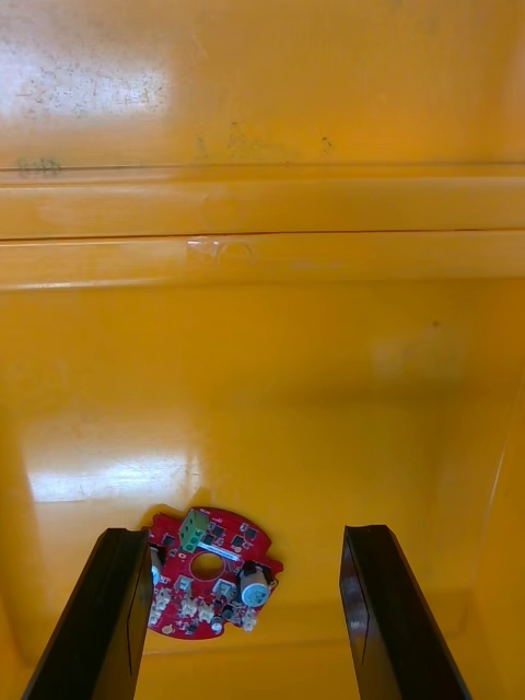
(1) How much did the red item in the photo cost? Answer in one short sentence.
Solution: The photo can't show how much it cost.
(2) The spot at pixel (x=506, y=303) vs the spot at pixel (x=452, y=272): is the first one farther from the camera?
Solution: Yes.
(3) At what distance from the camera does the board @ (x=208, y=571) appear (inches)?
Solution: 10.1 in.
(4) Which one is closer up, the spot at pixel (x=314, y=138) or the spot at pixel (x=415, y=516)?
Solution: Pretty sure it's the spot at pixel (x=314, y=138).
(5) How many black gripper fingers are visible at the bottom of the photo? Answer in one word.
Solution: Two
(6) From the camera's viewpoint, is the spot at pixel (x=196, y=161) closer in than the spot at pixel (x=346, y=330)?
Solution: Yes.
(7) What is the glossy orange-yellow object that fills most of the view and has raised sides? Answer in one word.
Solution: Bin
